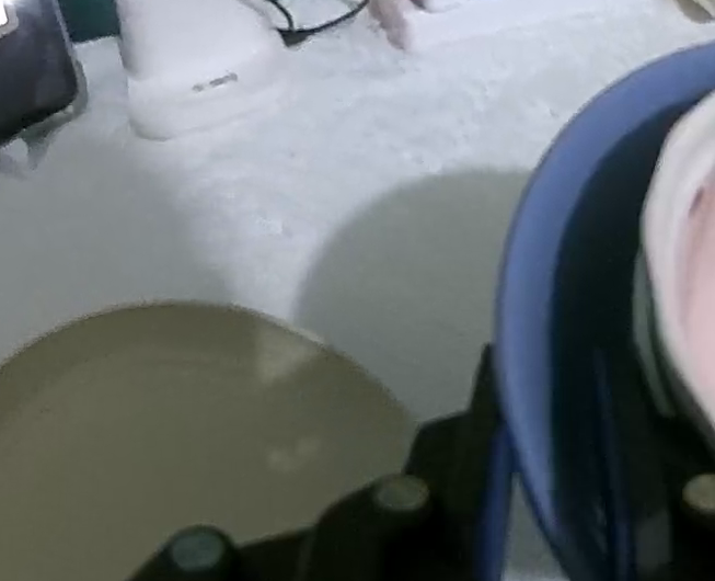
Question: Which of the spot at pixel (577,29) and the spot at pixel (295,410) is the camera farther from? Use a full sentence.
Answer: Of the spot at pixel (577,29) and the spot at pixel (295,410), the more remote from the camera is the spot at pixel (577,29).

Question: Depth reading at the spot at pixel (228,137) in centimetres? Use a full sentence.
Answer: The picture puts the spot at pixel (228,137) at a depth of 36.1 cm.

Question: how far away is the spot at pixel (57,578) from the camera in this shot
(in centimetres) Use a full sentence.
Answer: In camera coordinates, the spot at pixel (57,578) has a depth of 21.1 cm.

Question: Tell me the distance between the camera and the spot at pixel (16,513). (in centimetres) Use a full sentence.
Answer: From the viewpoint of this photo, the spot at pixel (16,513) is 21.6 cm away.

